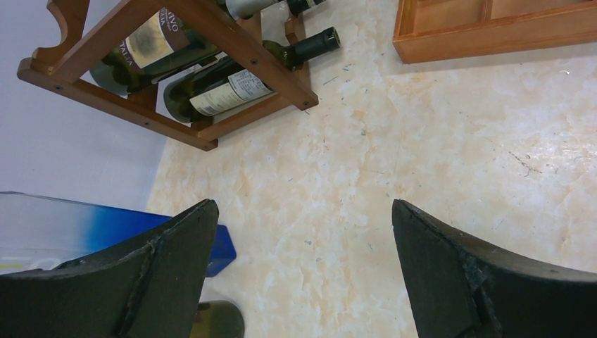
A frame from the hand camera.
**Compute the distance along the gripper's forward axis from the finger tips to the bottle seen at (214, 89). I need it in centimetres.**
Something like 30.3 centimetres.

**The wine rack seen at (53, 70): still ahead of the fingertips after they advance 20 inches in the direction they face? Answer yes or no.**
no

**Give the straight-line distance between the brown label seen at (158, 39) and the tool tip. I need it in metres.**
roughly 0.319 metres

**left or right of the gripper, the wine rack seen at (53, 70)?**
Left, as far as I can tell.

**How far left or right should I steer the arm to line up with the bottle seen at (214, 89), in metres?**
From here, 0.134 metres left.

